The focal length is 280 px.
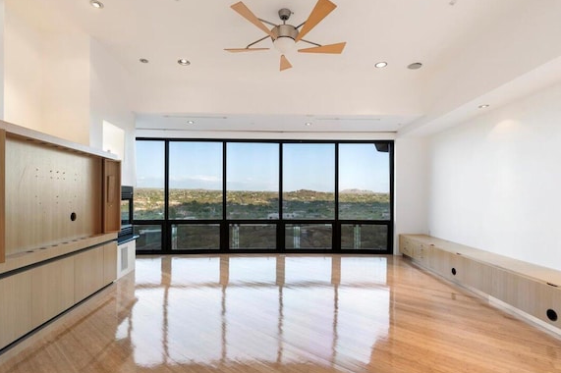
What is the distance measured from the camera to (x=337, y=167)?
703 centimetres

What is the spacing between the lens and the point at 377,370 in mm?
2299

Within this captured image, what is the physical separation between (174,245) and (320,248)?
11.9 feet

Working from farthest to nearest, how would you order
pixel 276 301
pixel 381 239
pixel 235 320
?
pixel 381 239 > pixel 276 301 > pixel 235 320

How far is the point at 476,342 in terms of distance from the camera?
111 inches

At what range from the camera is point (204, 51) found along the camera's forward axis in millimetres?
4261

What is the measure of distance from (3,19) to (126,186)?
2.72m

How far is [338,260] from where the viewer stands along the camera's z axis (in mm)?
6156

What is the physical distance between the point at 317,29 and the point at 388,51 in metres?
1.27

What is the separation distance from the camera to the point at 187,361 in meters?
2.38

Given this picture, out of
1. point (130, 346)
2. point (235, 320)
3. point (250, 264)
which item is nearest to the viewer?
point (130, 346)

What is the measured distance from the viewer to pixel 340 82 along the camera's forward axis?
208 inches

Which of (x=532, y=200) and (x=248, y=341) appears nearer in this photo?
(x=248, y=341)

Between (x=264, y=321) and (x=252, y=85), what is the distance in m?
4.12

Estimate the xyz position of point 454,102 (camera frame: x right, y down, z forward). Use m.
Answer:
(2.81, -1.35, 4.52)

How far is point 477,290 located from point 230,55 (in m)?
5.23

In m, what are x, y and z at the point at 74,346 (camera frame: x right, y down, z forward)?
(-2.02, 1.56, 2.63)

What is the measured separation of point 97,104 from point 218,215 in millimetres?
3586

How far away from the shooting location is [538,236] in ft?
12.1

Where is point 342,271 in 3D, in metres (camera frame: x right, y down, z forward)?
(1.20, 1.66, 5.30)

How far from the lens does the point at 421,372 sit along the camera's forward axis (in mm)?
2283

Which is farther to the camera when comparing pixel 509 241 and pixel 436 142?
pixel 436 142

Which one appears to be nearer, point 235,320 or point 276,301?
point 235,320
